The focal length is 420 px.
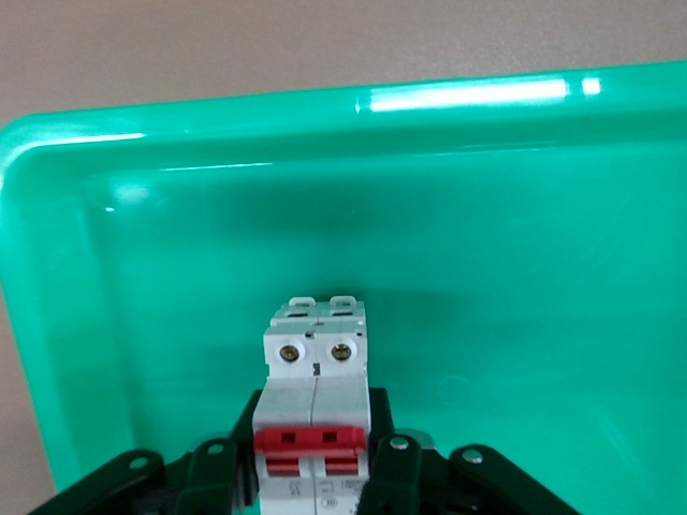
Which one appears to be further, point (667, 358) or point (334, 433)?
point (667, 358)

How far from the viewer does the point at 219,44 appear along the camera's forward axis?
0.170 metres

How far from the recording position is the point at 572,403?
0.619ft

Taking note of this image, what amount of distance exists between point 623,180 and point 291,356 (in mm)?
144

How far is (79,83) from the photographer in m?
0.181

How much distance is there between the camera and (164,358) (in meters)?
0.212

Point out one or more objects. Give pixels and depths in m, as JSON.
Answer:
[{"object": "breaker", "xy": [315, 413], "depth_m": 0.122}, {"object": "green tray", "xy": [514, 246], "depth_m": 0.174}]

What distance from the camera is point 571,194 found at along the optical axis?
6.53 inches

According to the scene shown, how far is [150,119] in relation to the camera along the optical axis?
0.494 feet

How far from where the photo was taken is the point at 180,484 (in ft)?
0.351

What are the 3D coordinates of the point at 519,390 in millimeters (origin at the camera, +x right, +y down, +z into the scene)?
(80, 60, 190)

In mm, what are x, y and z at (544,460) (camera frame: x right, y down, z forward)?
(96, 97, 198)

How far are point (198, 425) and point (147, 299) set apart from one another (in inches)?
2.86

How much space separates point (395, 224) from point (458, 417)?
0.323ft

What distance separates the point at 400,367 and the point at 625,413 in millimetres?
103

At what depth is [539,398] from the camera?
0.190 meters

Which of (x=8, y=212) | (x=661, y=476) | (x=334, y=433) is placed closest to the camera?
(x=334, y=433)

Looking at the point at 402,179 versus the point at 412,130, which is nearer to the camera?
the point at 412,130
